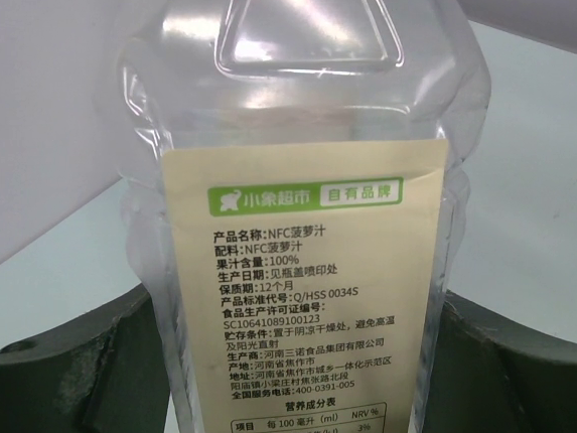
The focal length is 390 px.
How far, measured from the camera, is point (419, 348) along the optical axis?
0.331ft

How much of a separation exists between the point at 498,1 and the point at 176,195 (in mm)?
823

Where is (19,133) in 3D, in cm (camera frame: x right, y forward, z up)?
(-38.2, 56.6, 11.8)

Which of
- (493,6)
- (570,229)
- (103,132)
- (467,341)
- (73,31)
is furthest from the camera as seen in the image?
(493,6)

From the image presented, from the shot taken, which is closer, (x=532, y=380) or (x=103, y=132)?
(x=532, y=380)

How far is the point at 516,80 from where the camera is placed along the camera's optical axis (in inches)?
22.09

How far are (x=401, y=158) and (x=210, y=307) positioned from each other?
5.4 centimetres

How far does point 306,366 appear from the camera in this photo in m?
0.098

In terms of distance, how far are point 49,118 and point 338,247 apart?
0.626m

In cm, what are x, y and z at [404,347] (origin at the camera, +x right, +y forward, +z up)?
(3.0, 10.0, -3.4)

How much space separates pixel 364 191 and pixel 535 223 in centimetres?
44.1

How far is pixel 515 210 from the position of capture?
0.449m

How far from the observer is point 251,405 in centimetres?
10.0

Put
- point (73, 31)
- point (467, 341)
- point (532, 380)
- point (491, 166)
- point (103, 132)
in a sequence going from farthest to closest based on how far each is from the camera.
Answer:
point (103, 132) → point (73, 31) → point (491, 166) → point (467, 341) → point (532, 380)

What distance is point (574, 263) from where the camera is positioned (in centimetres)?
39.8

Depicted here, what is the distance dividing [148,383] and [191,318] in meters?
0.031

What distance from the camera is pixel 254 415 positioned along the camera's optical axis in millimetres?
100

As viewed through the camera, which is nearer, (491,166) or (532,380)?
(532,380)

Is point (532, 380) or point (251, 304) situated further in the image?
point (251, 304)

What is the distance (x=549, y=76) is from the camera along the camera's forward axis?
549 millimetres

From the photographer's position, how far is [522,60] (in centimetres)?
58.0

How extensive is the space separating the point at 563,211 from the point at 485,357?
17.71 inches

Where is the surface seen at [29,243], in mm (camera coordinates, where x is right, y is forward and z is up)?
(-431, 661, -45)
